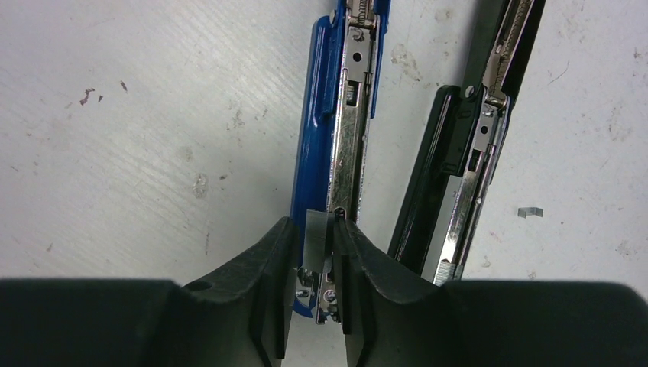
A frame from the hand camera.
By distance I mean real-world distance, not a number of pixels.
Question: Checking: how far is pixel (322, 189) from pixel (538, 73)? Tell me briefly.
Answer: approx 150 mm

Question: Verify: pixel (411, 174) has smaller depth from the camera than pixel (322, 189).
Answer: No.

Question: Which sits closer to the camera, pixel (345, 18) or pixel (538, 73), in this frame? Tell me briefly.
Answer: Pixel (345, 18), I think.

